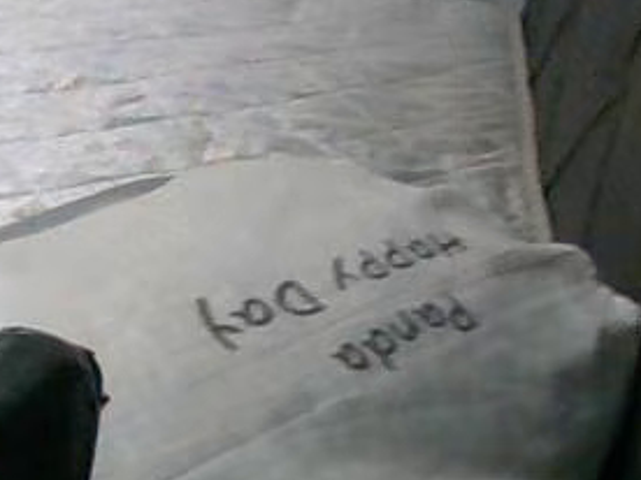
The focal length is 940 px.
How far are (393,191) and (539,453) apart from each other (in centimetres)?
16.7

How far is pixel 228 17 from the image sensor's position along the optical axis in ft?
3.80

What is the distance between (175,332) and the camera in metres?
0.39

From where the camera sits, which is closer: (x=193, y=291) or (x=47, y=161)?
(x=193, y=291)

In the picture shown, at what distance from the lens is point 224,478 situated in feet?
1.11

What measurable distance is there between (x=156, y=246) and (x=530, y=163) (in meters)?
0.58

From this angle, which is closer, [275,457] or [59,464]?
[59,464]

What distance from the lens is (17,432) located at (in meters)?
0.08

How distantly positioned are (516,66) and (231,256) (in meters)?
0.78

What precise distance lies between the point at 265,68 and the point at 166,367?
0.72m

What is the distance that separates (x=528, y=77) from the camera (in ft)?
3.62

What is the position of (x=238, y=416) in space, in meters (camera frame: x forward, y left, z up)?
(0.360, 0.032, -0.068)

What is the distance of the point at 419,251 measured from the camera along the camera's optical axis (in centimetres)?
47.3

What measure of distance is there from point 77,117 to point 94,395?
837 millimetres

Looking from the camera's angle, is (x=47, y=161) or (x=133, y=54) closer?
(x=47, y=161)

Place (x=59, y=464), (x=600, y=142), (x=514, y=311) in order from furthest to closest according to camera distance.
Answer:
(x=600, y=142)
(x=514, y=311)
(x=59, y=464)

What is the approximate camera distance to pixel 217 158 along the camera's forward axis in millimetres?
869

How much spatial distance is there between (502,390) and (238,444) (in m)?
0.14

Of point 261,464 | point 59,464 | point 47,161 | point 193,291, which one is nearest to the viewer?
point 59,464

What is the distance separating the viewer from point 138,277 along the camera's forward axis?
0.41 metres

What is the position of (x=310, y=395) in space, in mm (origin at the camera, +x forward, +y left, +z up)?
(379, 4, -64)

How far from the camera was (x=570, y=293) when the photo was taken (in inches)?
20.04

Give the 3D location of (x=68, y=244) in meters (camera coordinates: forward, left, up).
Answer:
(0.446, 0.118, -0.003)
